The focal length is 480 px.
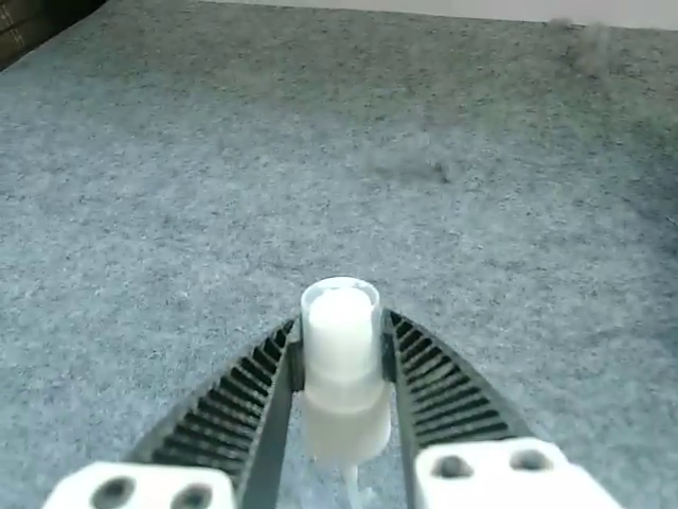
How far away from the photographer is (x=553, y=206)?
25.7cm

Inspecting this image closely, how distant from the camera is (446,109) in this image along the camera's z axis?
0.320 metres

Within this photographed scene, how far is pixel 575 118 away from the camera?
302 mm

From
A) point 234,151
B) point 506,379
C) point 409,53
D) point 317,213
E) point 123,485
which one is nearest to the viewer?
point 123,485

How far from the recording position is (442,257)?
24.2cm

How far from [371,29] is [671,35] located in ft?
0.744

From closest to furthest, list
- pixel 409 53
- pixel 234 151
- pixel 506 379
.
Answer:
pixel 506 379 → pixel 234 151 → pixel 409 53

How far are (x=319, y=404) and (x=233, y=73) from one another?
31.8 cm

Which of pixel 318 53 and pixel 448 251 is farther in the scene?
pixel 318 53

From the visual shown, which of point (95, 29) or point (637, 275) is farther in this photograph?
point (95, 29)

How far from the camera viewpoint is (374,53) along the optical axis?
0.375 meters

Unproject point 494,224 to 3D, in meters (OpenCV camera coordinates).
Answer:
(0.082, -0.017, 0.253)

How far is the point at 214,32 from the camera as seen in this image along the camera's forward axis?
1.390 ft

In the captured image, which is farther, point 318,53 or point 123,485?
point 318,53

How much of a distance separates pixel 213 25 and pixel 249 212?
0.808 feet

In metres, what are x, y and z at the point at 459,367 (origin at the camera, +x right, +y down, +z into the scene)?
(0.026, 0.024, 0.104)

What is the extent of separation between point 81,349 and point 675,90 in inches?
15.10

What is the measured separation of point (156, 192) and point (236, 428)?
237 mm

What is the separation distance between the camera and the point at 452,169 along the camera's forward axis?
0.283 m

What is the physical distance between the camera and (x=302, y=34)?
15.96 inches

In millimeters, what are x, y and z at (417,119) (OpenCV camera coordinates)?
(52, -90, 317)

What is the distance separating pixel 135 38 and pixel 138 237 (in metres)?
0.251

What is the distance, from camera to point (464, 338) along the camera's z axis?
0.212 m
